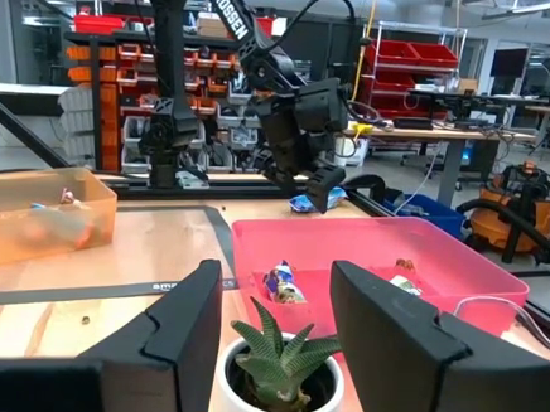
Estimate the distance from the camera to pixel (x=102, y=1).
(A) 2.98 meters (B) 5.92 meters (C) 11.74 meters (D) 23.29 meters
-> (A)
Need to know the nearer one: pixel (x=29, y=256) or pixel (x=154, y=200).
(A) pixel (x=154, y=200) (B) pixel (x=29, y=256)
-> (B)
what is distance of pixel (x=232, y=57) to the camera
(A) 2.25 meters (B) 1.06 meters (C) 4.81 meters (D) 0.50 meters
-> (A)
Which of pixel (x=312, y=27) and pixel (x=117, y=87) is at the front, depth-wise?
(A) pixel (x=312, y=27) (B) pixel (x=117, y=87)
-> (B)
Find the depth of pixel (x=128, y=287).
(A) 0.44 meters (B) 0.25 meters
-> (A)
